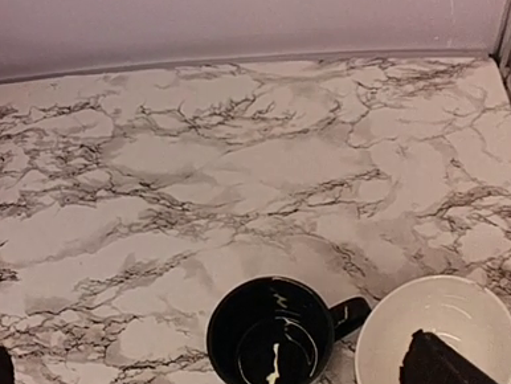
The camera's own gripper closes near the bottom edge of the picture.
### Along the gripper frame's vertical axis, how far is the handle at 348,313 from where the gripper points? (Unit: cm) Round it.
The gripper should go 15cm down.

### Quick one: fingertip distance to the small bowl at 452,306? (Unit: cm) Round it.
My estimate: 28cm.

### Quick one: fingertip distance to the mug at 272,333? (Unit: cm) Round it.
My estimate: 30cm.

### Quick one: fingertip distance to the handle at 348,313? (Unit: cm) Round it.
My estimate: 24cm.

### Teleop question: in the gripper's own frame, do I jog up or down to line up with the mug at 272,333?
It's down.

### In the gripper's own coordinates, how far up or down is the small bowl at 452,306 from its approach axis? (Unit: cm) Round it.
Move 15cm down.

